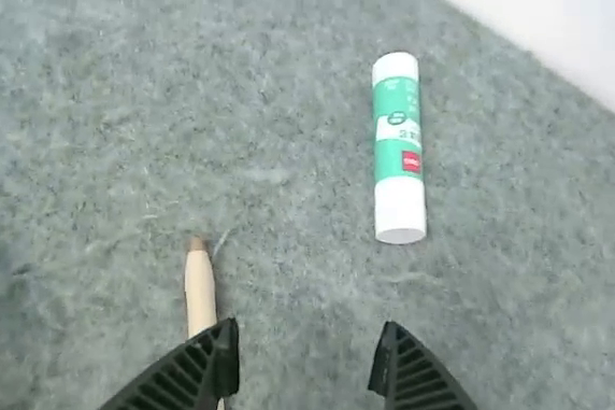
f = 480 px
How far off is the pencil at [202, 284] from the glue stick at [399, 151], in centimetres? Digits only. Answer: 9.8
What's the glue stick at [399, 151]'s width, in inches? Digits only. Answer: 0.8
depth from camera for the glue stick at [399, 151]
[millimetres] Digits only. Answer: 202
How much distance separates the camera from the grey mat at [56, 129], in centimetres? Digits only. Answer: 20.1
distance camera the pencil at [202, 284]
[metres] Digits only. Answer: 0.182
